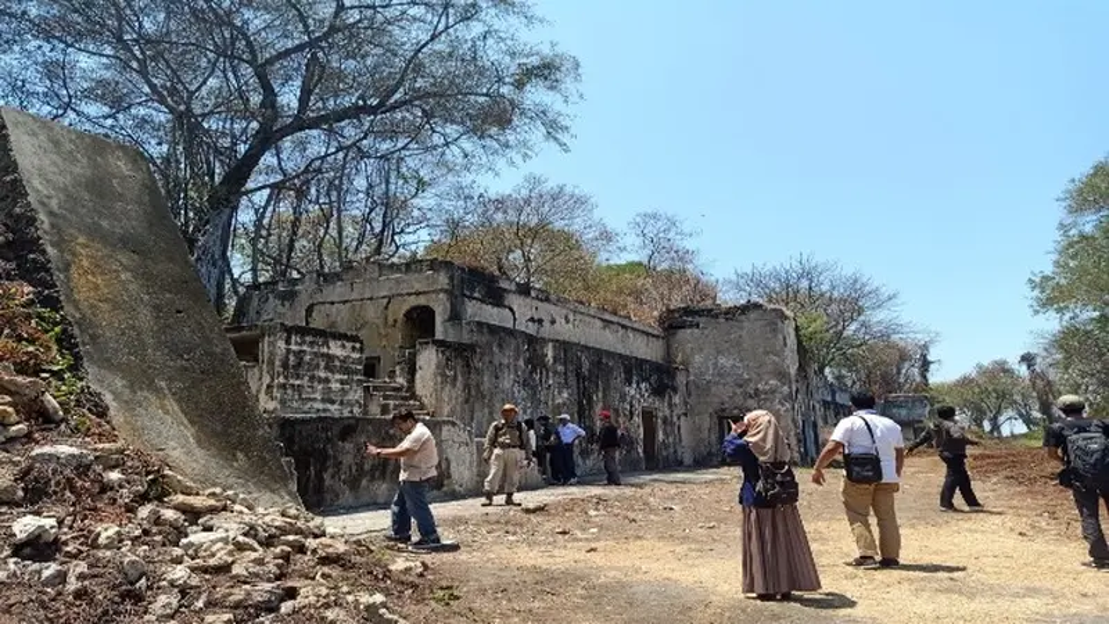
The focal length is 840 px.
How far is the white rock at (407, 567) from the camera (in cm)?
579.7
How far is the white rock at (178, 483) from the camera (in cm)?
541.0
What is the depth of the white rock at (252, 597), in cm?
414.5
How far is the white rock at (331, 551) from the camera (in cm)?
528.9
